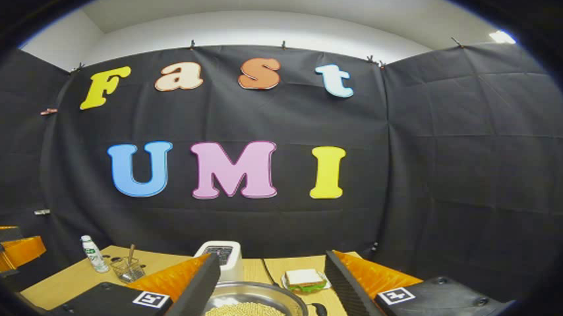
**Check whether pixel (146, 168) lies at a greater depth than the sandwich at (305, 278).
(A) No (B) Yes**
(B)

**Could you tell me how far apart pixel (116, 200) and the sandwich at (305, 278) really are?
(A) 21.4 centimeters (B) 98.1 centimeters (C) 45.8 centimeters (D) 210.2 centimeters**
(B)

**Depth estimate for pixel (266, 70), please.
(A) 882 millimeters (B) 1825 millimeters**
(A)

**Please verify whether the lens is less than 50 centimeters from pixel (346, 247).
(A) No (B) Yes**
(A)

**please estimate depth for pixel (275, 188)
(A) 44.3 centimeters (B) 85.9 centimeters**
(B)

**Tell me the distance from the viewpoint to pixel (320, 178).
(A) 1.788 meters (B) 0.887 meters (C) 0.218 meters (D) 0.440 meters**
(B)

